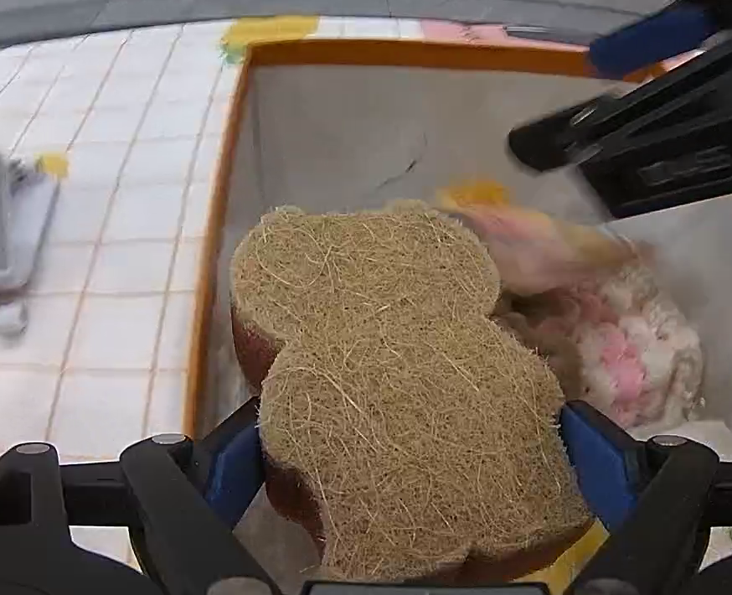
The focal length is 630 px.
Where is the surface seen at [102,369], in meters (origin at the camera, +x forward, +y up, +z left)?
(0.292, -0.036, 0.130)

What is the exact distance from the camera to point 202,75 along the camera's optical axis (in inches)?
18.72

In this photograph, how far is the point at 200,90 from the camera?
46.1cm

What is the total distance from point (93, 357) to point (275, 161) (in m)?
0.14

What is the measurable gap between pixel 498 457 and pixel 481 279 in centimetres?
4.8

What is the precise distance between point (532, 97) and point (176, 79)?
0.30m

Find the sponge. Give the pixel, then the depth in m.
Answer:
[398, 375], 0.131 m

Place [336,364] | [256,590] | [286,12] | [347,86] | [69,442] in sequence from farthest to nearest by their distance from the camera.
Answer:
[286,12], [347,86], [69,442], [336,364], [256,590]

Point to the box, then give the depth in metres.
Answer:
(389, 56), 0.297 metres

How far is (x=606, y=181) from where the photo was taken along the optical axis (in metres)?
0.14

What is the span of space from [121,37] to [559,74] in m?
0.41

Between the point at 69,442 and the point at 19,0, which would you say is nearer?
the point at 69,442

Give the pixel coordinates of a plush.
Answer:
(624,341)

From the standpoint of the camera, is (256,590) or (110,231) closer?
(256,590)

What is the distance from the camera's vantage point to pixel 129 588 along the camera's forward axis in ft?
0.20

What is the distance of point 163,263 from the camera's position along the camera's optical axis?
1.121ft

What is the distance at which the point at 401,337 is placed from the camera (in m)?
0.14

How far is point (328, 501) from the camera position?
0.374 feet

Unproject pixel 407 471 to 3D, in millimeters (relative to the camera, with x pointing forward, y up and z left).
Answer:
(118, -33, -8)

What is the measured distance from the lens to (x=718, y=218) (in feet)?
0.77
